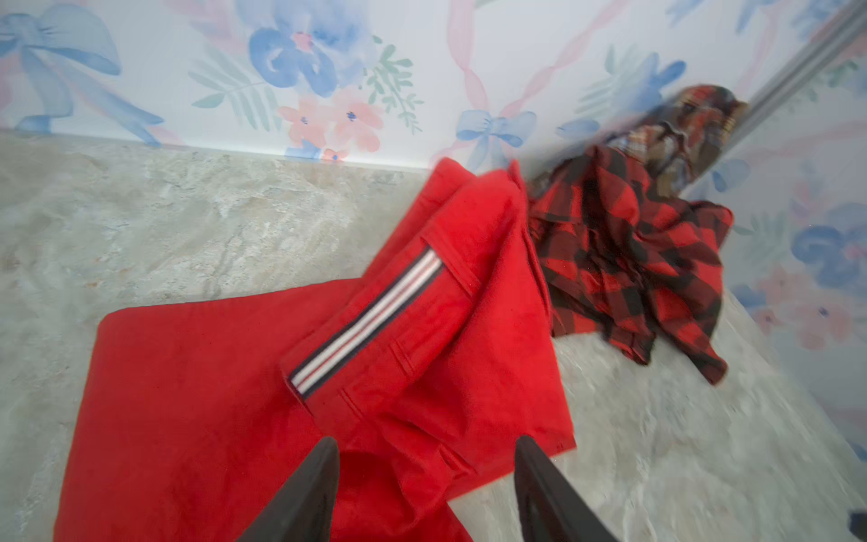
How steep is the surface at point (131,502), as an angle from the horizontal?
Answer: Approx. 7°
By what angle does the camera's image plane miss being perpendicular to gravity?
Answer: Approx. 39°
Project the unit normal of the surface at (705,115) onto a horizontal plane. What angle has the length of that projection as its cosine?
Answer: Approx. 50°
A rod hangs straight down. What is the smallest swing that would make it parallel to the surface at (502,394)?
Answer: Approx. 50°
